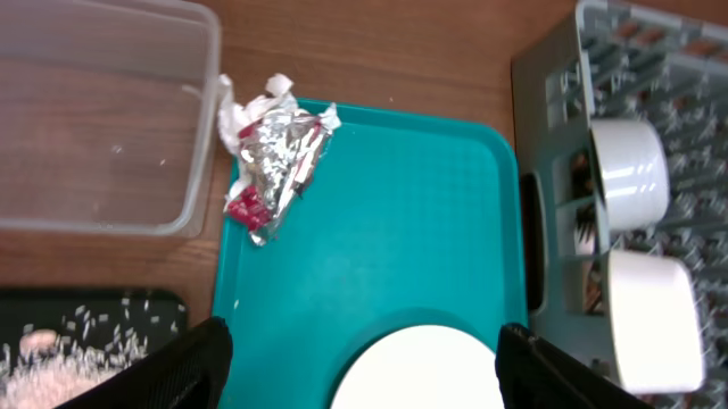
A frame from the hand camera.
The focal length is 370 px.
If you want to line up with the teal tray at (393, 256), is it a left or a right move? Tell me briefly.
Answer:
Pretty sure it's right.
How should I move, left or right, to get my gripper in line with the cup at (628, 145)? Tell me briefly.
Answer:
My answer: right.
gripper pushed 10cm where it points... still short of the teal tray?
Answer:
Yes
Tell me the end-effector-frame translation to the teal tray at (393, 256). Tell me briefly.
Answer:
Move 2.8cm to the right, 13.8cm down and 24.3cm forward.
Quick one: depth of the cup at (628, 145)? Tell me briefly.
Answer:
Estimated at 31.6cm.
